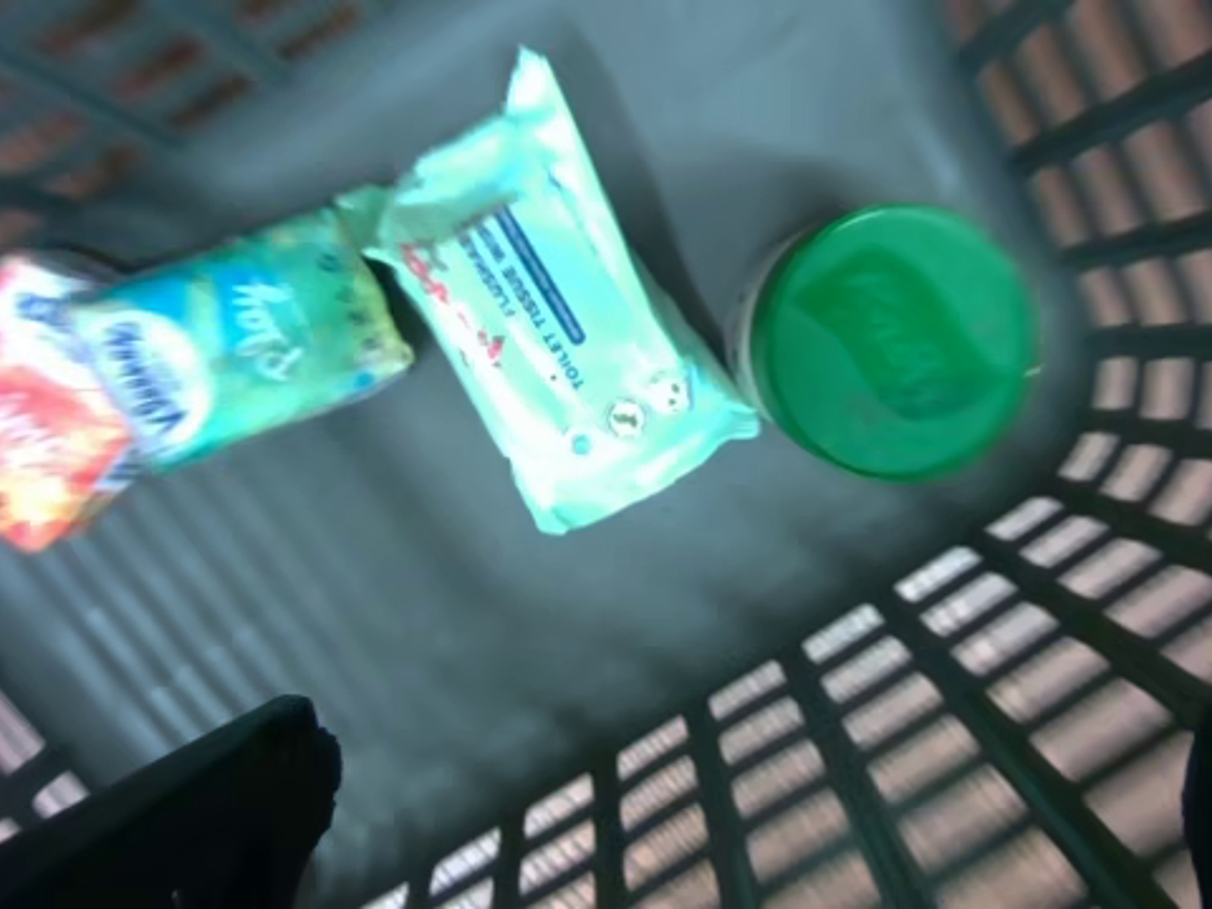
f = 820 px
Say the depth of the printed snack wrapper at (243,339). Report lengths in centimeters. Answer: About 22.2 centimetres.
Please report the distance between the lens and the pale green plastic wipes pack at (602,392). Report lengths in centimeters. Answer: Depth: 25.0 centimetres.
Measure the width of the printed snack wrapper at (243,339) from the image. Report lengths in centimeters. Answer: It's about 5.0 centimetres across.
